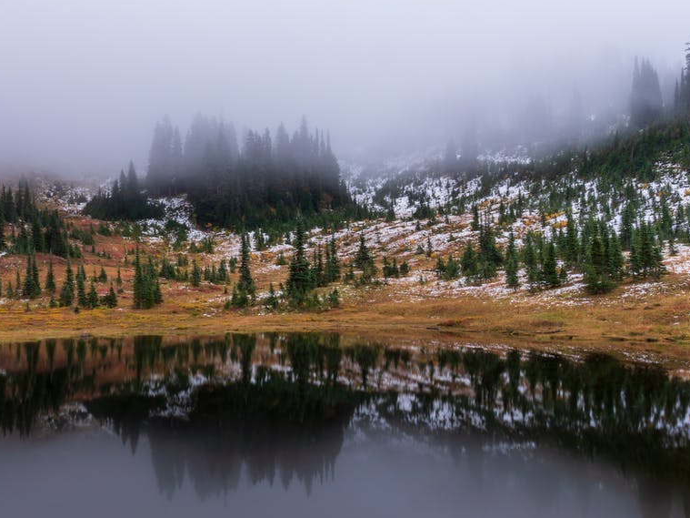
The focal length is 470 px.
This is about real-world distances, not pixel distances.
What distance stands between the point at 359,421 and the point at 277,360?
1834 centimetres

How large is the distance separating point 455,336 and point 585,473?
43.3 metres

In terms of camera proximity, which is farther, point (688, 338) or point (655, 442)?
point (688, 338)

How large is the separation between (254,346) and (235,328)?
20750mm

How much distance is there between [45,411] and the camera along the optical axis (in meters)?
21.0

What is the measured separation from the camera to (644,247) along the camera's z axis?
79.2 m

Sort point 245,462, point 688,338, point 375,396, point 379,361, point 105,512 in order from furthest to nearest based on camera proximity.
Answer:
point 688,338 → point 379,361 → point 375,396 → point 245,462 → point 105,512

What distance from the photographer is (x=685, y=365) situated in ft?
121

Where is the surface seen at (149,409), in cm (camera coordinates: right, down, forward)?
(-986, 757, 2236)

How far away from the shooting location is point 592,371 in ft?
113

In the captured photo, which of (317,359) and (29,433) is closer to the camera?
(29,433)

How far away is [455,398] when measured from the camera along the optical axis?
26.5 metres

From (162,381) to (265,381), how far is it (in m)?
6.79

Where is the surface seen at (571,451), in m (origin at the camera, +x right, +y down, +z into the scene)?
(7.81, 6.86, 18.04)

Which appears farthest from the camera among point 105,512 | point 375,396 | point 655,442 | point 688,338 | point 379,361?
point 688,338

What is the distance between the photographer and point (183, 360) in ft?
127

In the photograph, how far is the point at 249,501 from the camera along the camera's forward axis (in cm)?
1281

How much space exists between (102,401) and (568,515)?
21.6 metres

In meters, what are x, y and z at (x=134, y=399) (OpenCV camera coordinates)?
(-11.66, 7.75, 24.40)

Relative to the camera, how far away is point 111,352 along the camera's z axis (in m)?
41.8

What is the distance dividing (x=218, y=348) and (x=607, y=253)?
64786 millimetres

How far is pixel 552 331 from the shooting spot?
194ft

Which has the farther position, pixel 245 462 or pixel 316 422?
pixel 316 422
